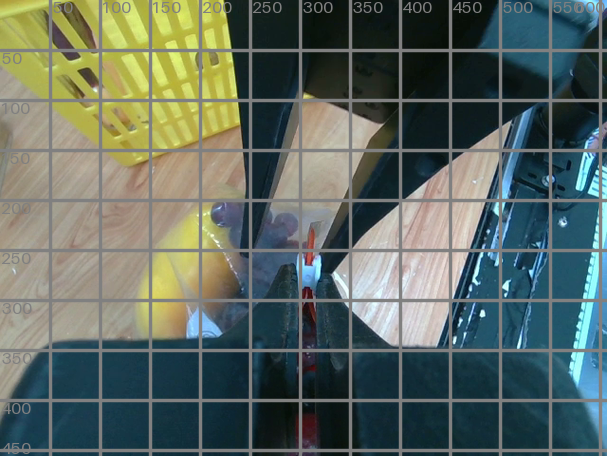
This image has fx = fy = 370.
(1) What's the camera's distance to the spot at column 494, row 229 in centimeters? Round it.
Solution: 41 cm
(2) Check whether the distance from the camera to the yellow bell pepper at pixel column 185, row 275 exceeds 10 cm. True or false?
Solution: True
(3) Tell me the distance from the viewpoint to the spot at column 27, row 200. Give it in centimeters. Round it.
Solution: 38 cm
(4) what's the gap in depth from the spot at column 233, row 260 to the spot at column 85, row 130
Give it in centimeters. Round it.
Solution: 11 cm
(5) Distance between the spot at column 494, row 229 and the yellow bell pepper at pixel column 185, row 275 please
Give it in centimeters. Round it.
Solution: 35 cm
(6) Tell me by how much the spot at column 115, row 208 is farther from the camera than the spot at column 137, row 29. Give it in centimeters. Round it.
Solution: 13 cm
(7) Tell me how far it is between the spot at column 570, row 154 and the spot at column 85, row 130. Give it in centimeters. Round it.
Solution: 52 cm
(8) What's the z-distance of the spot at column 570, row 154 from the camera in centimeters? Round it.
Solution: 44 cm
